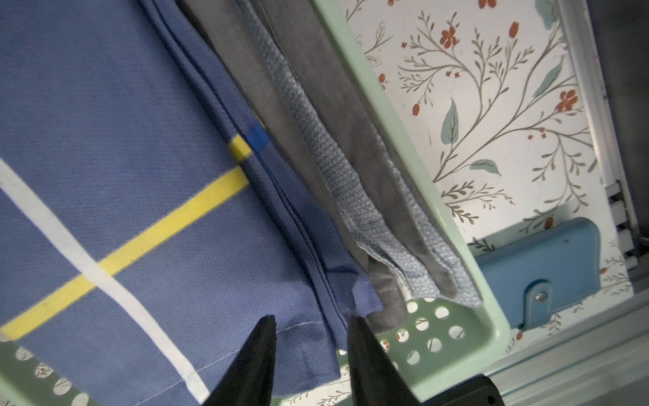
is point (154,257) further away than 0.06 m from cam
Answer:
yes
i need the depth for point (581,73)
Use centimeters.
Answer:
17.5 cm
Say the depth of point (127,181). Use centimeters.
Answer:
9.8 cm
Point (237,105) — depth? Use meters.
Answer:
0.100 m
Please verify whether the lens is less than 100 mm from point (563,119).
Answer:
no
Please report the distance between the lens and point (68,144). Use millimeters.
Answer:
94 mm
